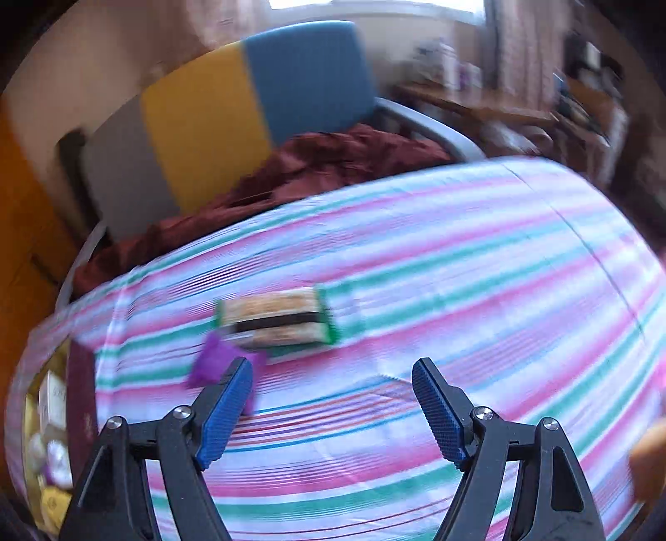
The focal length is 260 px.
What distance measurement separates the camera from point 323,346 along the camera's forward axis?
21.2cm

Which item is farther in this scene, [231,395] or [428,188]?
[428,188]

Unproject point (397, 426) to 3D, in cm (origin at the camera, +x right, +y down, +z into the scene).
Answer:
(4.8, 9.8, 16.1)

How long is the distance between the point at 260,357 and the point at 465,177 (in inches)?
14.59

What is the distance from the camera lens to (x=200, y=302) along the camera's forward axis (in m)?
0.27

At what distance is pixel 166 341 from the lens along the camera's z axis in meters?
0.24

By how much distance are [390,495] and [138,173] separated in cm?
103.5

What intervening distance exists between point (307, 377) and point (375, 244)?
0.510 feet

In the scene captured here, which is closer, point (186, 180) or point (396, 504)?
point (396, 504)

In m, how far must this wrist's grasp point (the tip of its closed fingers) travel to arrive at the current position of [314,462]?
0.09

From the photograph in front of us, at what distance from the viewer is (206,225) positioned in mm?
356

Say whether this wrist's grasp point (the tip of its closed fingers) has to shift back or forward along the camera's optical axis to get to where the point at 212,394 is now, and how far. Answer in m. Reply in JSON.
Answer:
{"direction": "back", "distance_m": 0.046}

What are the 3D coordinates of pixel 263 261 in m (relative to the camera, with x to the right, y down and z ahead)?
(-0.078, -0.033, 0.287)

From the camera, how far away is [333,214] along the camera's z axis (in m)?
0.32

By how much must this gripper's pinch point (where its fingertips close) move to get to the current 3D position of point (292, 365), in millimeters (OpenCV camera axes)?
(-33, 26, 77)

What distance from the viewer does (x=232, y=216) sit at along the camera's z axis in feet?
1.18

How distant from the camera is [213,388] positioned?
0.285 ft

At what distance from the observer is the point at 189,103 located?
0.55 meters

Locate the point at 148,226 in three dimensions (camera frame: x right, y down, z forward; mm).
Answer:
(-694, -246, 769)

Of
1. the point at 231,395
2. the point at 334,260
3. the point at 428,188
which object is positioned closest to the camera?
the point at 231,395

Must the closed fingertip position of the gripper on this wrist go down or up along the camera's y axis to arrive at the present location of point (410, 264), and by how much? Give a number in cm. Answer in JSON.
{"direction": "up", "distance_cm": 6.2}

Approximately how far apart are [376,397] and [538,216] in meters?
0.32

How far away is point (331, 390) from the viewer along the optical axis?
0.616 feet

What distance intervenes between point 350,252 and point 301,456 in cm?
20.2

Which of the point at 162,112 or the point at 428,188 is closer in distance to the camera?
the point at 428,188

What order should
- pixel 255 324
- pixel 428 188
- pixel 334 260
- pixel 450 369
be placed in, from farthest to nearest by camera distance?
pixel 428 188, pixel 334 260, pixel 255 324, pixel 450 369

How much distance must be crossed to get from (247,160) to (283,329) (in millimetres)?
721
